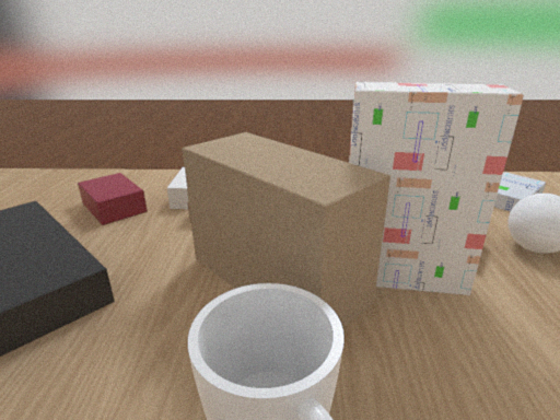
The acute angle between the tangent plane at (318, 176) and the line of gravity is 90 deg.
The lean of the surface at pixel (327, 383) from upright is 3 deg.
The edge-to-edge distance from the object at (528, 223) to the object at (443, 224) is 3 in.
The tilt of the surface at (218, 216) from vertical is 0 deg.
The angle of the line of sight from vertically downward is 63 deg.
